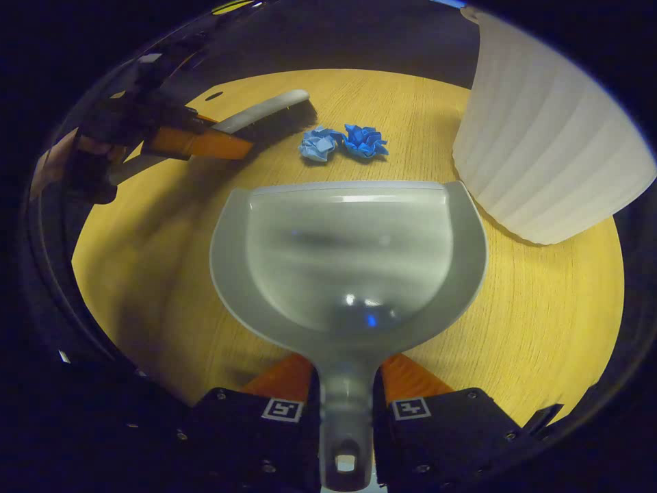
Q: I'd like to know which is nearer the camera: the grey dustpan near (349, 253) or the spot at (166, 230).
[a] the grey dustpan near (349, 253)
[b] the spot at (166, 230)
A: a
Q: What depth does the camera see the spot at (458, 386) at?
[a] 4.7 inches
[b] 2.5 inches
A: a
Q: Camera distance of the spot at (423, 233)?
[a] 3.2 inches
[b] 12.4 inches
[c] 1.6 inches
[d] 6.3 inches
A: d
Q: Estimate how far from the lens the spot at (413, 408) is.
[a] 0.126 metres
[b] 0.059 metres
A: b
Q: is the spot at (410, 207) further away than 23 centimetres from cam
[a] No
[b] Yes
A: a
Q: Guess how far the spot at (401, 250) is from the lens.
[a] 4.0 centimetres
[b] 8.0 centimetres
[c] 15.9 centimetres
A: c
